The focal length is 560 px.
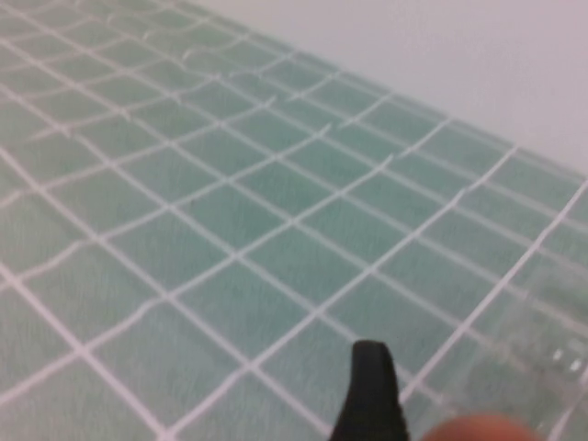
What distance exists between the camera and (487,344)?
0.757 ft

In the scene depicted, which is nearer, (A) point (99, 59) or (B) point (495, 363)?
(B) point (495, 363)

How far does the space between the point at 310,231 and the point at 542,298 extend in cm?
11.1

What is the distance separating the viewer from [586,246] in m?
0.293

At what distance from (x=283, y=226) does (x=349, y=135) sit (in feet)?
0.354

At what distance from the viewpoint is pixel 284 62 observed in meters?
0.431

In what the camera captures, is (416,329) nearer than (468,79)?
Yes

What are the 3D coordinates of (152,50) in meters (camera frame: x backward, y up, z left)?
(-0.415, 0.135, 0.103)

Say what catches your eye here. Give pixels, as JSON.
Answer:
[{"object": "egg", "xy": [473, 430]}]

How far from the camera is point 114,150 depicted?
309mm

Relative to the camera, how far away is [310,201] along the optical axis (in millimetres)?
294

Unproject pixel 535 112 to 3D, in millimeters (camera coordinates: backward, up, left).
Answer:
(-357, 76, -154)

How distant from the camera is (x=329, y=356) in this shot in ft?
0.708

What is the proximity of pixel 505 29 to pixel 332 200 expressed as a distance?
0.167m

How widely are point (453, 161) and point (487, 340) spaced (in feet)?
0.476

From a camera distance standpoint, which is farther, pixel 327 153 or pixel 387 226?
pixel 327 153

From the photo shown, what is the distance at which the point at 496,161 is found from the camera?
351 millimetres

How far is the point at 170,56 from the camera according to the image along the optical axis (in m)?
0.411
